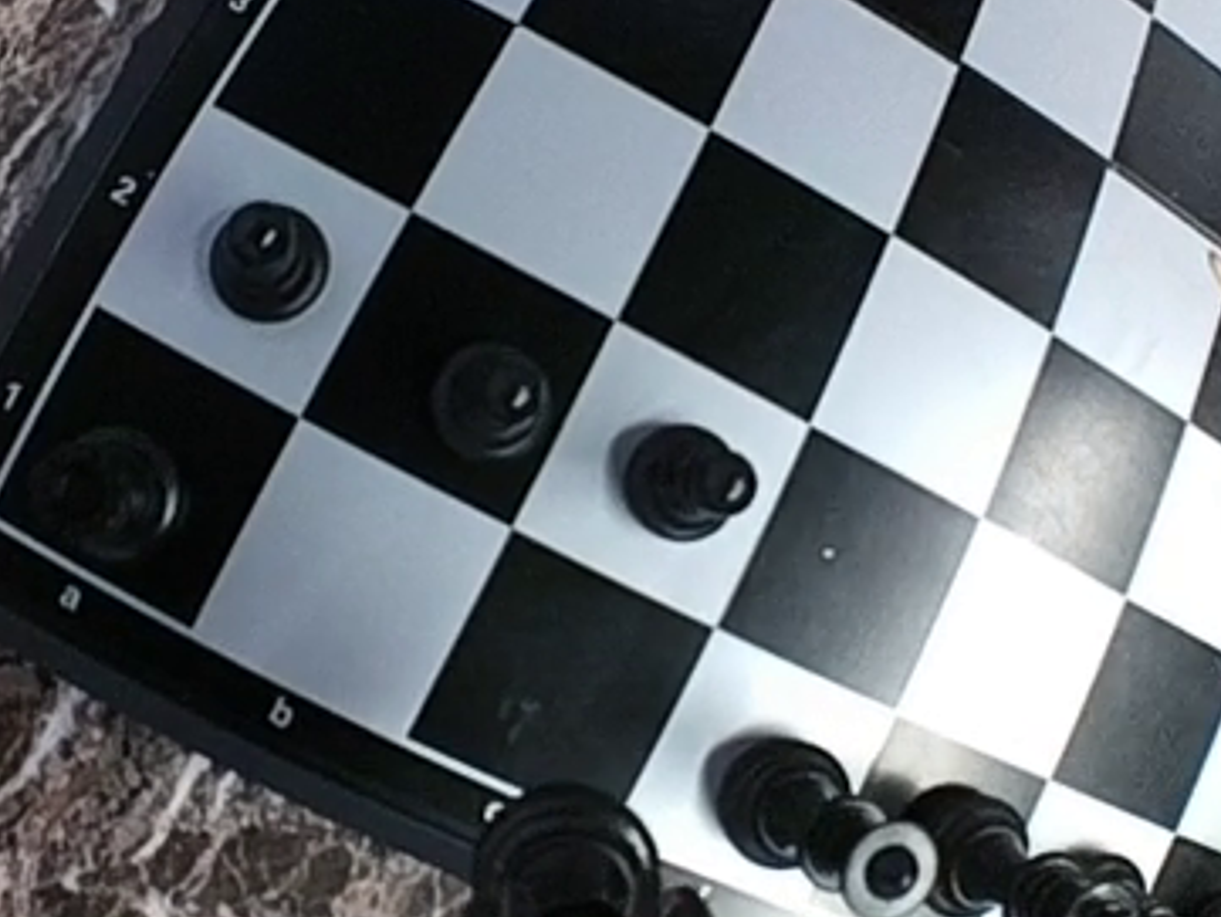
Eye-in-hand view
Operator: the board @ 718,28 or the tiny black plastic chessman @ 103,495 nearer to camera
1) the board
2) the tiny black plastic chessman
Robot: 2
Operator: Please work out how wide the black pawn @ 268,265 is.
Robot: 1.5 cm
